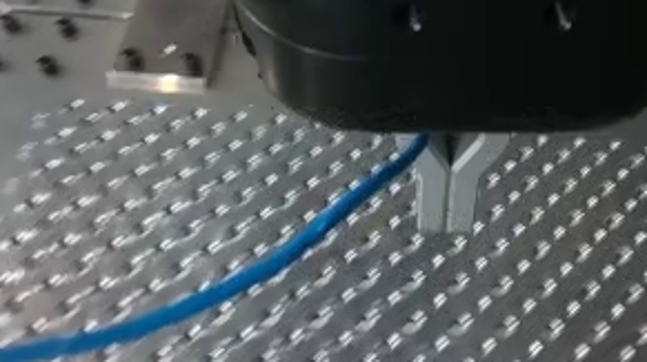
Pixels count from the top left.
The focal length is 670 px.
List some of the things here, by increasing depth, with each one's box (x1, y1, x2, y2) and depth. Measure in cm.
1. black bolt: [36, 56, 60, 76]; 34.8 cm
2. black bolt: [120, 47, 145, 71]; 35.1 cm
3. black bolt: [182, 53, 202, 78]; 35.6 cm
4. black bolt: [56, 18, 78, 40]; 36.7 cm

